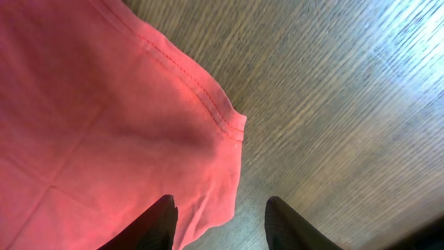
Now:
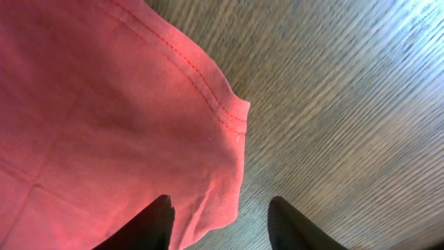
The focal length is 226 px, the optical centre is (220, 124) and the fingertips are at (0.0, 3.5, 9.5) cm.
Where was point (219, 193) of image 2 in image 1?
[218, 194]
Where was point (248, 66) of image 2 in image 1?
[245, 87]
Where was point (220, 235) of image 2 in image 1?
[218, 233]
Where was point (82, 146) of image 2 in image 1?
[100, 150]
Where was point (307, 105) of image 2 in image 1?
[292, 119]
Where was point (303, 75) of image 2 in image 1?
[289, 96]
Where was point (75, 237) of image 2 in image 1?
[83, 237]
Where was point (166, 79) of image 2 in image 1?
[178, 95]
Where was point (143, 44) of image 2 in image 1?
[161, 68]
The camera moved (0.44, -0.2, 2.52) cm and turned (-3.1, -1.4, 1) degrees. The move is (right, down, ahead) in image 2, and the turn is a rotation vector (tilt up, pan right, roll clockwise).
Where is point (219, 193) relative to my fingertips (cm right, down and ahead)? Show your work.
Match in image 1: (218, 194)
Lens distortion: small, but the parallax is too slight for a reliable depth
Estimated depth ≈ 14.6 cm
Right of the camera = (x - centre x) · depth / focal length = (219 - 220) · 14.6 / 226 = -0.1 cm
Down from the camera = (y - centre y) · depth / focal length = (193 - 124) · 14.6 / 226 = 4.5 cm
From the fingertips = (right, down, depth) - fingertips = (-0.1, 4.5, 14.6) - (0.0, 3.5, 9.5) = (-0.1, 1.0, 5.1) cm
Would the fingertips close on that exact spot? no
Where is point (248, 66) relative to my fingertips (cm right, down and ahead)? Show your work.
Match in image 1: (245, 87)
Lens distortion: small
With the camera's turn undone = (245, 87) rotated by (3.1, 1.4, -1) degrees = (250, 74)
Parallax in y = 74 - 66 = 8 px, too small to triangulate
Estimated depth ≈ 10.6 cm
Right of the camera = (x - centre x) · depth / focal length = (248 - 220) · 10.6 / 226 = 1.3 cm
Down from the camera = (y - centre y) · depth / focal length = (66 - 124) · 10.6 / 226 = -2.7 cm
From the fingertips = (right, down, depth) - fingertips = (1.3, -2.7, 10.6) - (0.0, 3.5, 9.5) = (1.3, -6.2, 1.1) cm
Would the fingertips close on that exact spot? no
